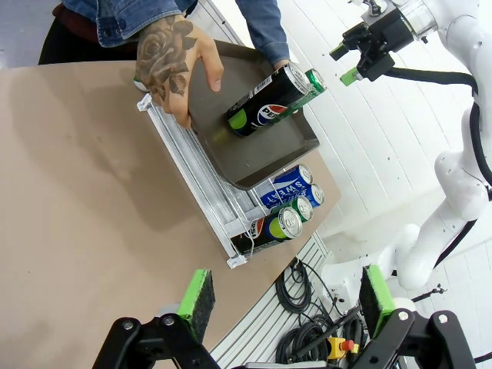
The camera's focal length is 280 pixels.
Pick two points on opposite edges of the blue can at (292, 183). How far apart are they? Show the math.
Physical size ≈ 13.3 cm
Edges: (260, 199), (311, 174)
Size in the image = √((311 − 260)² + (199 − 174)²) = 57 px
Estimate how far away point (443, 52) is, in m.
1.312
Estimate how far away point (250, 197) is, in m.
0.631
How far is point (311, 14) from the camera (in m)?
1.693
